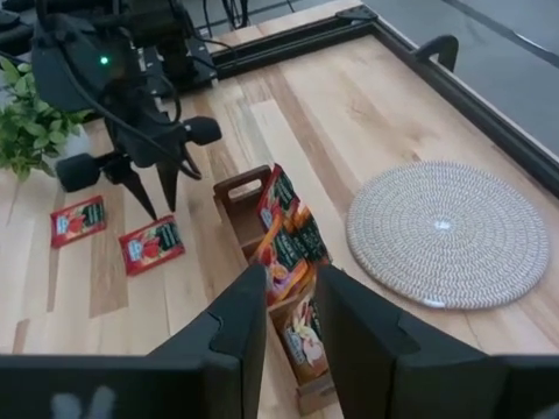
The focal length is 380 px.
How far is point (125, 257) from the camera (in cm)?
46.6
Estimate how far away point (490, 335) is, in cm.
33.7
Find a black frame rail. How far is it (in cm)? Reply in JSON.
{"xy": [355, 23], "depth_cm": 70.4}
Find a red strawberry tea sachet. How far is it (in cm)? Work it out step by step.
Position in the image: (151, 244)
Endpoints: (123, 258), (178, 233)
Size in the image = √((178 - 123)² + (258 - 233)²) = 60 px
Physical size ≈ 7.2 cm
Depth = focal length · physical size / size in the image = 380 · 7.2 / 60 = 45.6 cm
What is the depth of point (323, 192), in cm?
48.0
